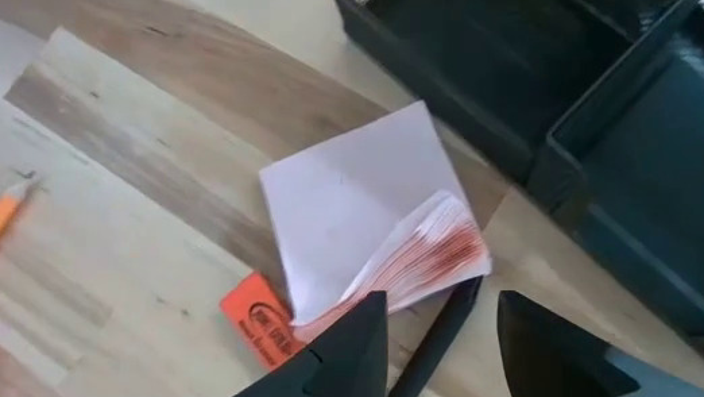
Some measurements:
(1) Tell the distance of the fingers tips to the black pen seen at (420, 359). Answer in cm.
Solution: It's 5.9 centimetres.
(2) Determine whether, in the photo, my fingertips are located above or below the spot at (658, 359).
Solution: The fingertips appear above the spot at (658, 359) in the photo.
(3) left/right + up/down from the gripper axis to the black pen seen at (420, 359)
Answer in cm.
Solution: You'd move 0.6 centimetres to the left and 4.5 centimetres down.
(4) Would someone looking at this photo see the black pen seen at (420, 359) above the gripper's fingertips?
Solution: No.
